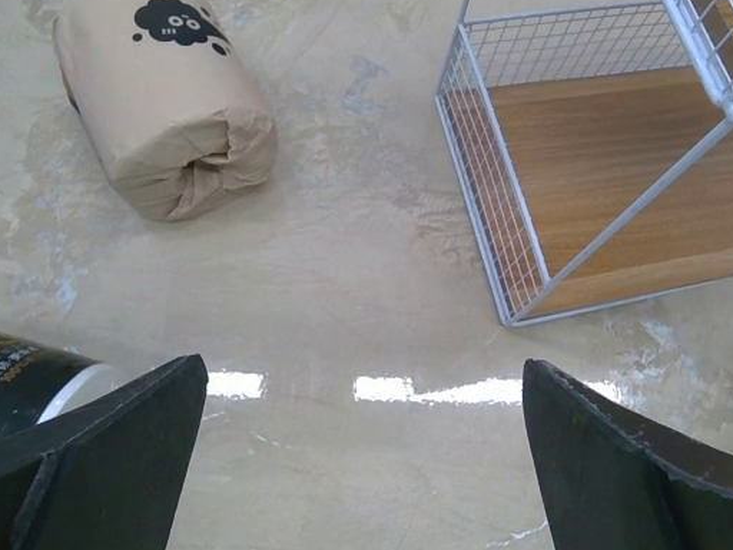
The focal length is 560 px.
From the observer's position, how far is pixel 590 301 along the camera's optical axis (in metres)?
0.386

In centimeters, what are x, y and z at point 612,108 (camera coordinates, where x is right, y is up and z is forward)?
(20.1, 13.6, 44.6)

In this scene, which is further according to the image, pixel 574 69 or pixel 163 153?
pixel 574 69

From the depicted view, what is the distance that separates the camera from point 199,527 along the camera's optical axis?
0.331 meters

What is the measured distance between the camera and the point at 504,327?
387 mm

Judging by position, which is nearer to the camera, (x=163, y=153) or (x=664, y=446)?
(x=664, y=446)

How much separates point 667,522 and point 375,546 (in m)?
0.294

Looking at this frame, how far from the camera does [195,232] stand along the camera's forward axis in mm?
395

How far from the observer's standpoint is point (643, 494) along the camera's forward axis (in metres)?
0.080

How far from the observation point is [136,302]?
375 mm

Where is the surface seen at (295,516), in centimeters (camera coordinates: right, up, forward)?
(-4.3, -14.6, 33.7)

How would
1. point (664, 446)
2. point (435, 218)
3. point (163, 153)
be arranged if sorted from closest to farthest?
point (664, 446)
point (163, 153)
point (435, 218)

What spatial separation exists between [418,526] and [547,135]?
11.82 inches

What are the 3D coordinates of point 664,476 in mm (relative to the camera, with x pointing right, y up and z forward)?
(41, -28, 75)

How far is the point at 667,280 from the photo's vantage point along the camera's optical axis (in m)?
0.396

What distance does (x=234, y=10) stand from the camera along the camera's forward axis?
466 millimetres

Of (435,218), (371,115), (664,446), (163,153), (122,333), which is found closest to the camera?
(664,446)

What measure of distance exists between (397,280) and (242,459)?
155mm

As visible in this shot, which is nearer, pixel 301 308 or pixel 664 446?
pixel 664 446

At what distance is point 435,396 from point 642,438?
0.284 m

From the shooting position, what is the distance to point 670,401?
377 millimetres

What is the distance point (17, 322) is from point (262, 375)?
160mm

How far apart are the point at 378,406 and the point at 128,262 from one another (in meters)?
0.194
